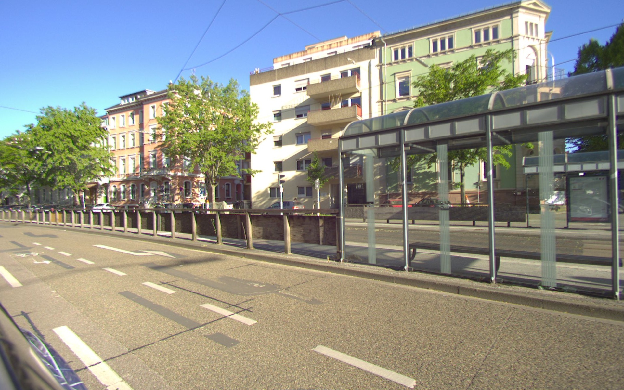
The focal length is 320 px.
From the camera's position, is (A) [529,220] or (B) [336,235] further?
(A) [529,220]

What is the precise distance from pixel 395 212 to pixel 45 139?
44919mm

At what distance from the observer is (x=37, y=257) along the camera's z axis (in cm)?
881

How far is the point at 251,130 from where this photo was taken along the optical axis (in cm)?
3617

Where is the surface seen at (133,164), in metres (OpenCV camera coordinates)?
(-25.77, -4.27, 48.02)

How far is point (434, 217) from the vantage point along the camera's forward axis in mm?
16438

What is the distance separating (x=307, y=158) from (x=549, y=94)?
29.9 metres

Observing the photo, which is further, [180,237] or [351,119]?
[180,237]

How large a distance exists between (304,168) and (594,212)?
80.8 feet

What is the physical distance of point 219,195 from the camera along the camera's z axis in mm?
48799

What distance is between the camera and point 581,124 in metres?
5.38

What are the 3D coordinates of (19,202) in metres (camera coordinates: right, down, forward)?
(-57.13, 1.63, 64.25)

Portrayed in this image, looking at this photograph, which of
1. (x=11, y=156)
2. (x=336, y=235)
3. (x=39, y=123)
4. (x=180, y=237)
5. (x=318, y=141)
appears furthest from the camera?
(x=11, y=156)

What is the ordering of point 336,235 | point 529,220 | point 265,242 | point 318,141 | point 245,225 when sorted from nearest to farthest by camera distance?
point 336,235 → point 245,225 → point 265,242 → point 529,220 → point 318,141

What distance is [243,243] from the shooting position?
939 centimetres

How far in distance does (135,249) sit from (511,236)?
12608mm

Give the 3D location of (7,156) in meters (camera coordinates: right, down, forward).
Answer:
(-45.67, -5.55, 49.42)

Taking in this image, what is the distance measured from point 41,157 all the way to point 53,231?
36.3 meters

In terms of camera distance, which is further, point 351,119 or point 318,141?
point 318,141

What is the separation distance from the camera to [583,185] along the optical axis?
1299 centimetres

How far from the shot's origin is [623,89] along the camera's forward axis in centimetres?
392

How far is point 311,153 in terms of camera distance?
33.7 m

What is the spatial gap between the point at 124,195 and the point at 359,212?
43420 millimetres
